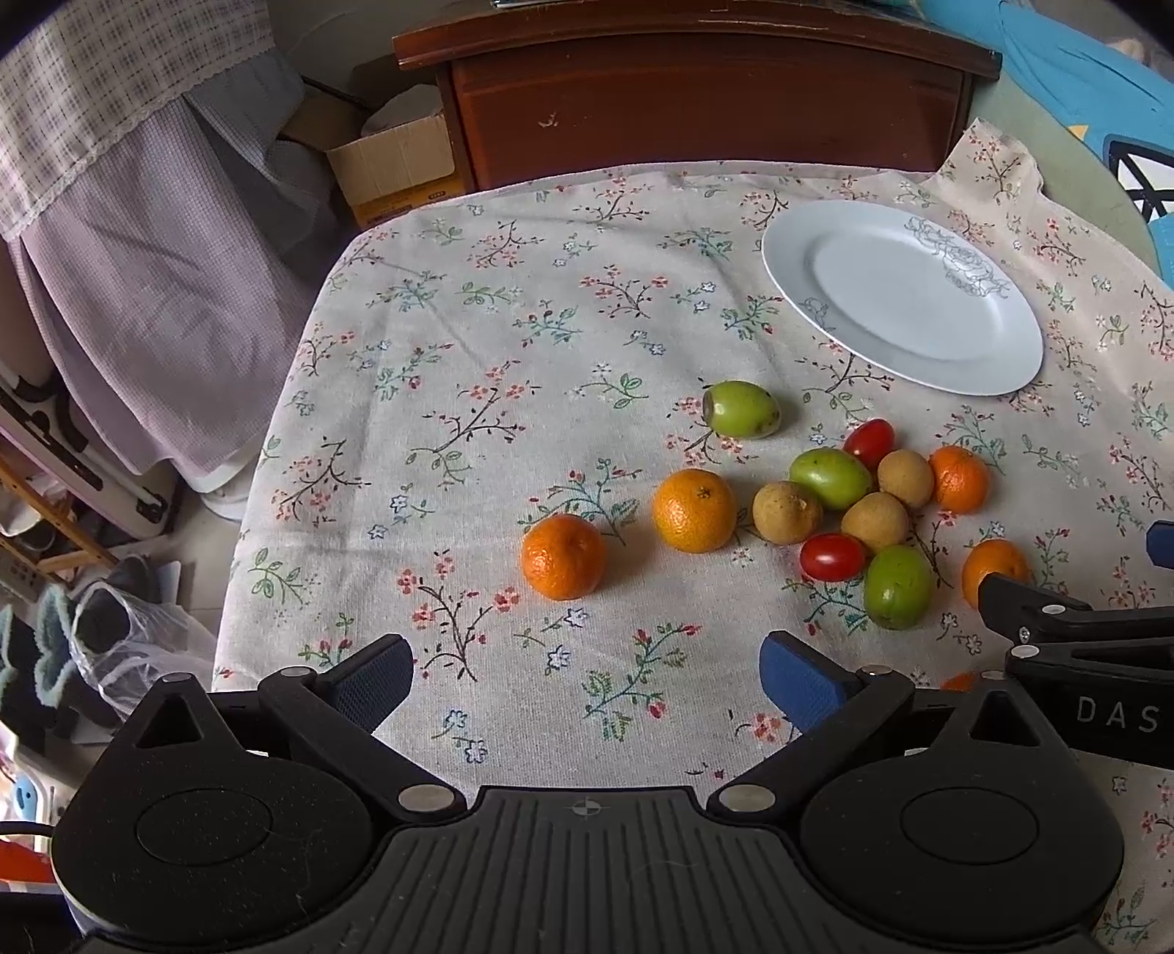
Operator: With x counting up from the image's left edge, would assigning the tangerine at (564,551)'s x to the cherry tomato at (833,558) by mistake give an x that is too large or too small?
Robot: too small
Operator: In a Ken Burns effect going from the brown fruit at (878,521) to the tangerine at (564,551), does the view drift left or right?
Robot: left
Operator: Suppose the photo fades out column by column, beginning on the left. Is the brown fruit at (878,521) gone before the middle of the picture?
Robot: no
